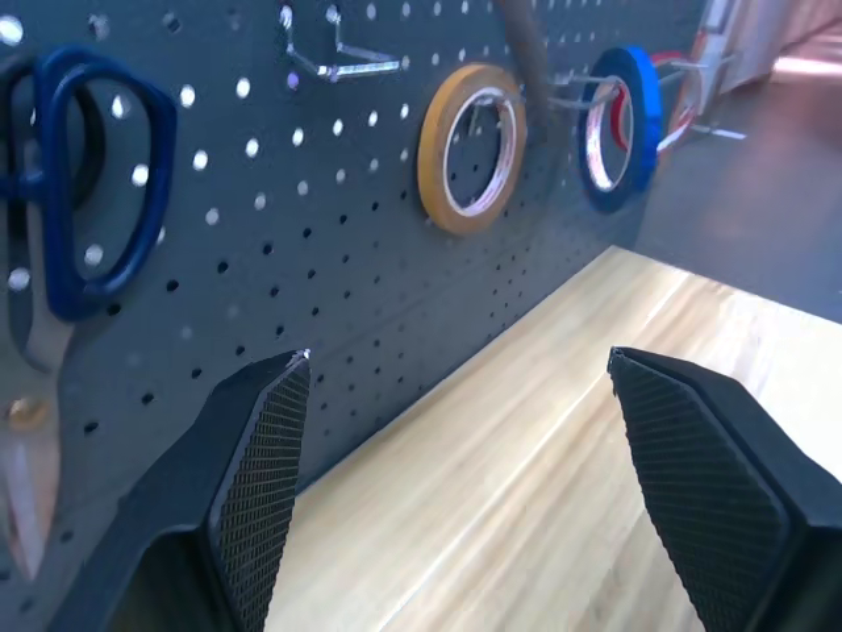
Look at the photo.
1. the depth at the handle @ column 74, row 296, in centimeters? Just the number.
15.7
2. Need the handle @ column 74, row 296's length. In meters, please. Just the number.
0.073
